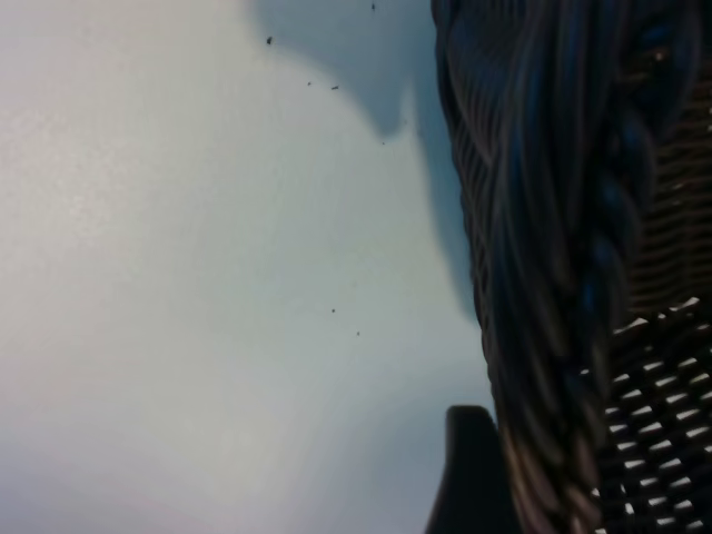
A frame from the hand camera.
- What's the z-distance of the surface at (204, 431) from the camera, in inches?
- Its depth is about 8.6 inches.
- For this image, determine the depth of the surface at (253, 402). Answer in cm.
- Depth: 21.7 centimeters.
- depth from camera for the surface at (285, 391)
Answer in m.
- The depth is 0.218 meters.
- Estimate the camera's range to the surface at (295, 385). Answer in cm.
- 21.7 centimeters.
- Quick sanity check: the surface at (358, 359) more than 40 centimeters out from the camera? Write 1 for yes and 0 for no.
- 0
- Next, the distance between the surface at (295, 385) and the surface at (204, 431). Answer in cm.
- Approximately 3.9 centimeters.
